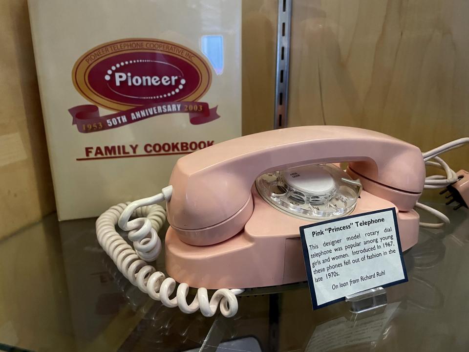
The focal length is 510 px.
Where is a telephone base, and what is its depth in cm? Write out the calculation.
Location: (263, 248)
Endpoints: (169, 270), (417, 215)
Apparent span = √((417 - 169)² + (270 - 215)²) = 254 px
True span ≈ 19.5 cm
Depth = focal length · true span / apparent span = 510 · 19.5 / 254 = 39.2 cm
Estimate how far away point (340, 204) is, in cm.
42.6
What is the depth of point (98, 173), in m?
0.528
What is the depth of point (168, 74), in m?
0.517
